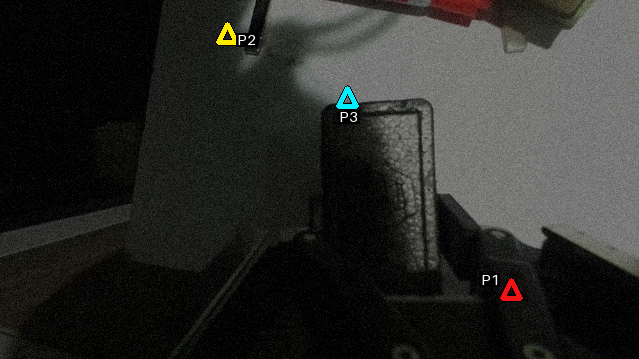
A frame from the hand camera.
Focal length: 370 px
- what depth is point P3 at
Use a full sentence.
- Judging by eye, point P3 is 20.6 centimeters from the camera.
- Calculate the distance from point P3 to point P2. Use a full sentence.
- As the crow flies, point P3 to point P2 is 8.6 centimeters.
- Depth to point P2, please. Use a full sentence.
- Measured from the camera, point P2 is 22.5 centimeters away.
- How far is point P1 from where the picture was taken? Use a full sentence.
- Point P1 is at a depth of 8.6 centimeters.
